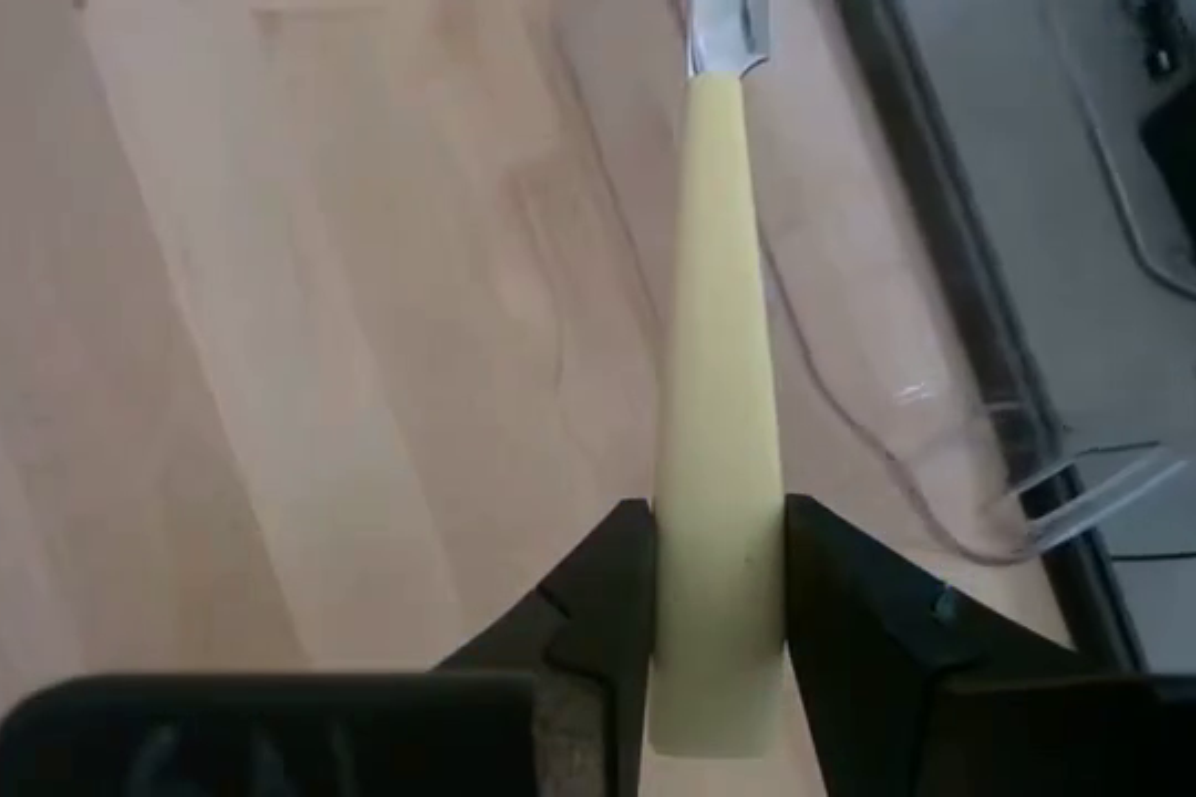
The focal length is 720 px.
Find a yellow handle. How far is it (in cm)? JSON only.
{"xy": [718, 508], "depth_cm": 9.6}
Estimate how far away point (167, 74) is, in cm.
21.6
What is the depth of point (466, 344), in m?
0.241
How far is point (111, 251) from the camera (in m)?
0.203
